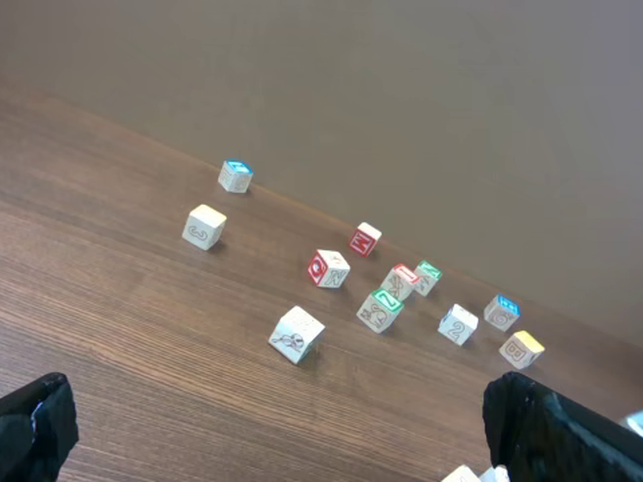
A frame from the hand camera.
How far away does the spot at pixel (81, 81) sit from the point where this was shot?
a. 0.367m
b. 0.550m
b. 0.550m
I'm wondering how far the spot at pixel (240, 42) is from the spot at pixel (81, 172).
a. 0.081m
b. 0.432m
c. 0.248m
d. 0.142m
c. 0.248m
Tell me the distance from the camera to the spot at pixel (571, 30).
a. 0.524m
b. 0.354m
a. 0.524m
